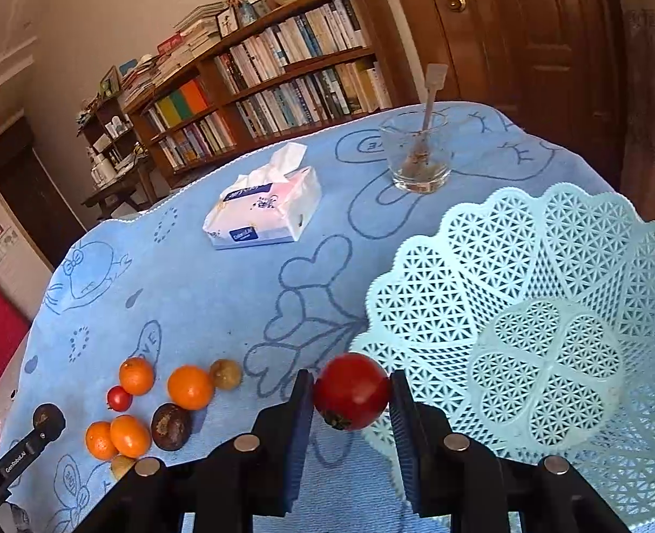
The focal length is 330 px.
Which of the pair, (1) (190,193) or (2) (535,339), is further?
(1) (190,193)

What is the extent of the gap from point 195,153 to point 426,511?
204.3 cm

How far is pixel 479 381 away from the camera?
17.8 centimetres

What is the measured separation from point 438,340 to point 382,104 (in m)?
1.14

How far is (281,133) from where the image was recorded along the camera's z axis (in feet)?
4.66

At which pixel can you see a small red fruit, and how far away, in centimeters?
[119, 399], 26.6 centimeters

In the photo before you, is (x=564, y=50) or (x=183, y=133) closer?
(x=564, y=50)

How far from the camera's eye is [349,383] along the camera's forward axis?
0.11m

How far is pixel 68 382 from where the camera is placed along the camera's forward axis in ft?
1.11

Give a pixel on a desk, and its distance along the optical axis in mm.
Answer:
(222, 290), 343 mm

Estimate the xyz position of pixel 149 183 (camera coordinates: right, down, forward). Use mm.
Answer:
(-1156, -559, 1901)

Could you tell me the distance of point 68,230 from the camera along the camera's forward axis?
12.593ft

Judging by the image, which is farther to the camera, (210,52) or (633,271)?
(210,52)

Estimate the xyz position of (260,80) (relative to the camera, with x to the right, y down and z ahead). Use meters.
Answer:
(-0.301, -0.816, 1.276)

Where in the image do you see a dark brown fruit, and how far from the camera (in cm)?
[171,426], 21.8 cm

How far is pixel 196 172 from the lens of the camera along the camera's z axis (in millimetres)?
1871

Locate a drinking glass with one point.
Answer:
(417, 157)

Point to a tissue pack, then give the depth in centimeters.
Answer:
(265,206), 34.6 centimeters

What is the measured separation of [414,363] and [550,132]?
1300mm

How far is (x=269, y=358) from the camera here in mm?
257

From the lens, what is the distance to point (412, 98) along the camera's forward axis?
1157mm

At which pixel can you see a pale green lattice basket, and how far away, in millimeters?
(557,354), 160 millimeters

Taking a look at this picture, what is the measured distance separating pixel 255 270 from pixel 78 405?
0.29 metres
